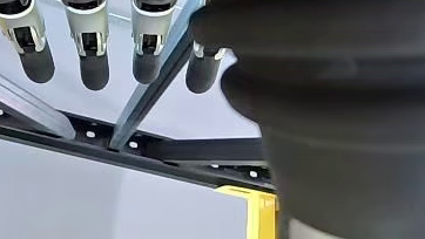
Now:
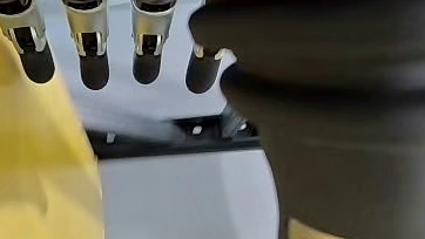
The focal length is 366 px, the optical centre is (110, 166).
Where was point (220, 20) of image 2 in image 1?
on the gripper
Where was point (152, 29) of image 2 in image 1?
on the gripper
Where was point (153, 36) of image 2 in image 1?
on the gripper
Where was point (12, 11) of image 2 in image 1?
on the gripper
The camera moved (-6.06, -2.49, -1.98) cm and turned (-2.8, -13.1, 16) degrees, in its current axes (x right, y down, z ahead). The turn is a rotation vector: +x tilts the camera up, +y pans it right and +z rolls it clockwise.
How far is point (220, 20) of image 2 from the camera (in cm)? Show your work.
Match in image 1: it moves with the camera, so can't triangulate
Depth ≈ 6.0 cm
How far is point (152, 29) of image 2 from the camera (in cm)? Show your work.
Match in image 1: it moves with the camera, so can't triangulate
Depth ≈ 15.8 cm
